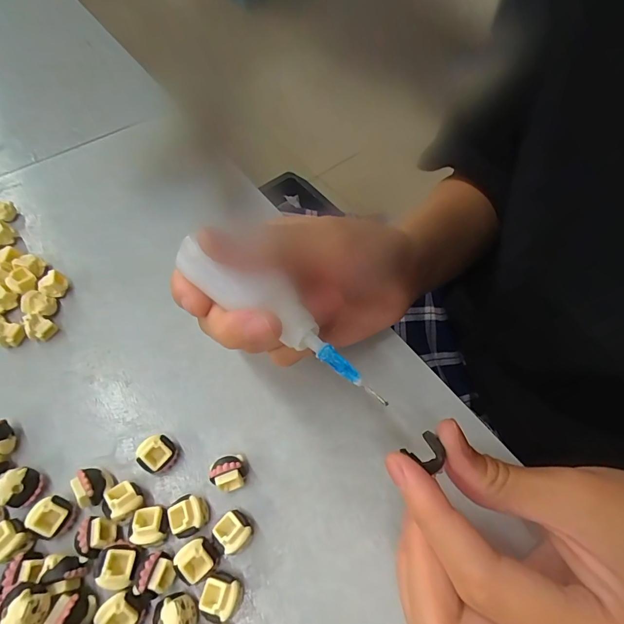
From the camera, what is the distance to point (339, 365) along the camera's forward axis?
0.143m

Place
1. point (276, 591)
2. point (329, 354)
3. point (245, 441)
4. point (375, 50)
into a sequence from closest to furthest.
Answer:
1. point (329, 354)
2. point (276, 591)
3. point (245, 441)
4. point (375, 50)

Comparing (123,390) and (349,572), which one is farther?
(123,390)

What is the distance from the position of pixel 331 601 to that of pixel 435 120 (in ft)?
1.391

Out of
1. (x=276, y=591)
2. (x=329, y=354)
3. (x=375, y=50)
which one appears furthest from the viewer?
(x=375, y=50)

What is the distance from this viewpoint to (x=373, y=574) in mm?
171

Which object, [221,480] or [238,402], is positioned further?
[238,402]

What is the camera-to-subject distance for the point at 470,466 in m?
0.138

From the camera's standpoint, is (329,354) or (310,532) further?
(310,532)

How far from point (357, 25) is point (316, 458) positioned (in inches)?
11.79

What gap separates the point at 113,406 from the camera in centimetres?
20.6

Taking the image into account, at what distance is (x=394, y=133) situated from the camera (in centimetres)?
40.4

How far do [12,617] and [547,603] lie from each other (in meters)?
0.178

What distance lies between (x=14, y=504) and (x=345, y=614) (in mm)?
153

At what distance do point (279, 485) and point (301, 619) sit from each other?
0.174ft

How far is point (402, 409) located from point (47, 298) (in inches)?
8.28

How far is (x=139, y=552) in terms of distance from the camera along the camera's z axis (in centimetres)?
16.6

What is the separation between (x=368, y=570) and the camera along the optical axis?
0.172 meters

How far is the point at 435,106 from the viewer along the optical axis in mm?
400

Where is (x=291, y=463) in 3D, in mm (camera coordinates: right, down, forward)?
(-10, 75, 194)

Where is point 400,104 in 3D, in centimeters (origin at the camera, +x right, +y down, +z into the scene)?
(8.6, -20.1, 38.0)

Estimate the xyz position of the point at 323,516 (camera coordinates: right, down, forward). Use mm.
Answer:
(5, 96, 183)

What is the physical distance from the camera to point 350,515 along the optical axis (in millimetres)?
184
